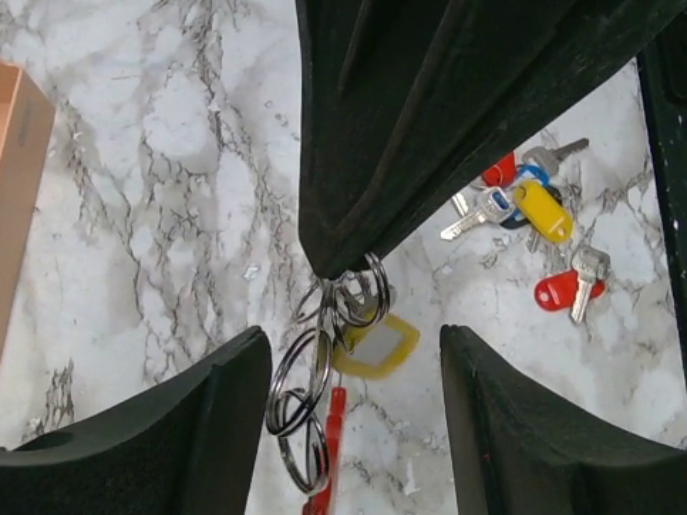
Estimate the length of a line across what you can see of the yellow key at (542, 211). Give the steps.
Actual span ~ 4.9 cm
Edge pixels: (519, 185), (568, 239)
Span in pixels = sqrt((568 - 519)**2 + (239 - 185)**2) = 73 px
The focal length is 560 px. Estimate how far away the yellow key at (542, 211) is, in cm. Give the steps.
Distance from the camera = focal length * actual span / span in pixels = 560 * 4.9 / 73 = 37.6 cm
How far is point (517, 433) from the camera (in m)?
0.078
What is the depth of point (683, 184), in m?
0.393
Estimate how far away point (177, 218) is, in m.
0.356
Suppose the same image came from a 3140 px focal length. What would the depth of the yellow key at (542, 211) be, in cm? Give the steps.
Distance from the camera = focal length * actual span / span in pixels = 3140 * 4.9 / 73 = 210.8 cm
